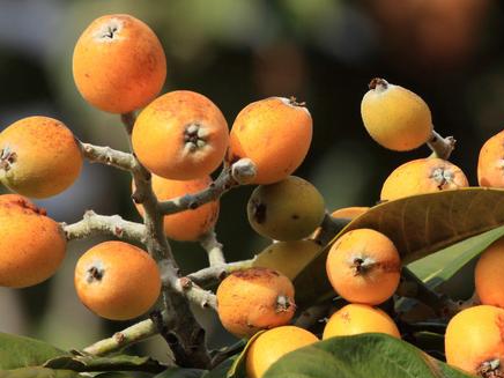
How much distance separates the camera from the green leaf at pixel column 442, row 224?
Answer: 74.1 centimetres
The fruit stem at pixel column 172, row 289 to the green leaf at pixel column 442, row 224, how far?
Answer: 10.5 centimetres
Find the distance between the fruit stem at pixel column 172, row 289 and the camera.
Answer: 74.0 centimetres
how far is the spot at column 376, row 261 from the spot at column 162, row 118 in real life
Answer: 9.4 centimetres
Depth of the spot at column 162, row 118 from the viewer?
Answer: 71.3 centimetres
The spot at column 219, row 377 — depth?
Answer: 72.6 centimetres
Where along the depth axis is the spot at column 376, row 261, counting from the camera?
Answer: 71.6 centimetres
i need the depth for the spot at column 142, row 132
Answer: 71.8 centimetres
